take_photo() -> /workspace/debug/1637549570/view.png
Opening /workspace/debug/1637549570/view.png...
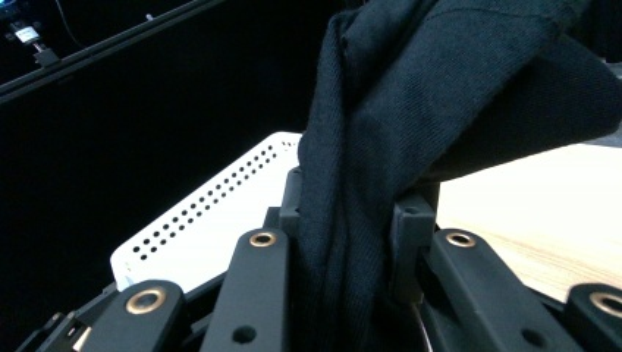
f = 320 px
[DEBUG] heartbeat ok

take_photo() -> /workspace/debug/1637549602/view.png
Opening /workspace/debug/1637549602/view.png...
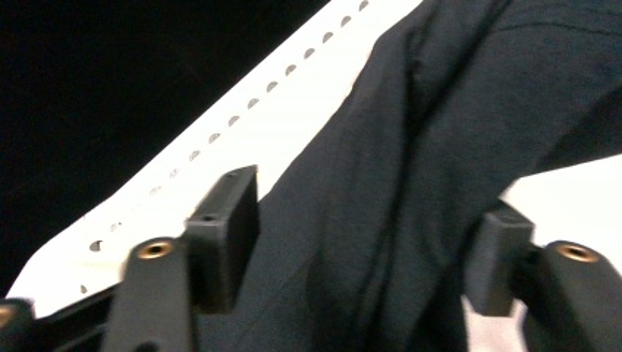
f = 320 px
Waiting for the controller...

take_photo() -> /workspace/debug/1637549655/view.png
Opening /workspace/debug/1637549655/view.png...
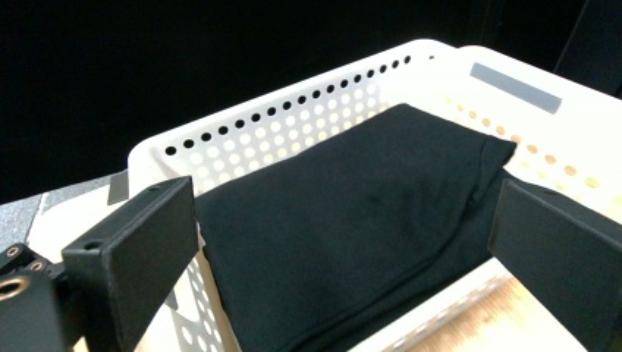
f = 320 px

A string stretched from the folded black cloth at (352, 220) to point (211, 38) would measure 0.923 m.
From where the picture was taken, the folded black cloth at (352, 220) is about 0.227 m away.
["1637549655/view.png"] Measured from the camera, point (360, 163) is 0.271 m away.
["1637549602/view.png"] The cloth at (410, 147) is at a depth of 0.100 m.
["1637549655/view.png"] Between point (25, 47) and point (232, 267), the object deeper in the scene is point (25, 47).
